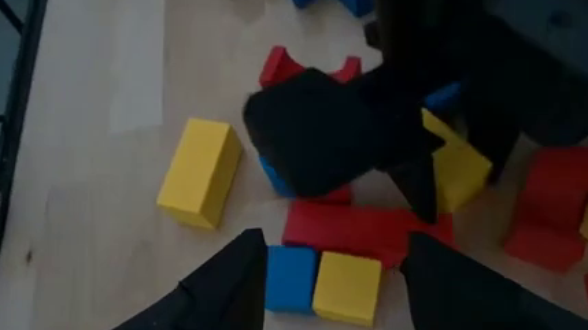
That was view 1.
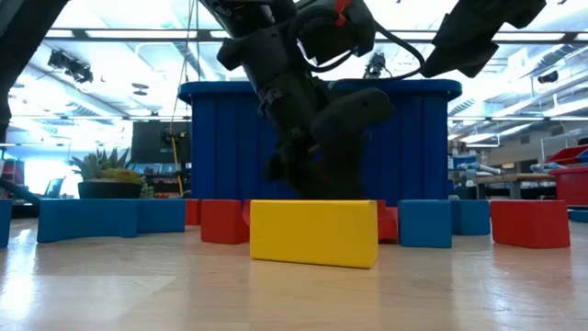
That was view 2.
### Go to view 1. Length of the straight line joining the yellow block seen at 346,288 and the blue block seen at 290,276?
approximately 0.029 meters

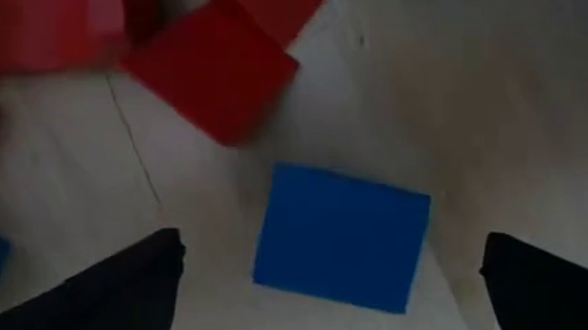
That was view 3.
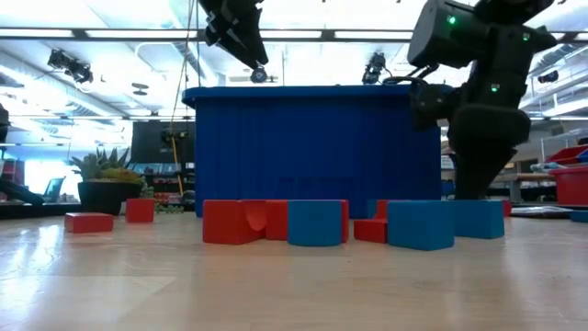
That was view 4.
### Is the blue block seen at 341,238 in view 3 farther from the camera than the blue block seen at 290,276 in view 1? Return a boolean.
false

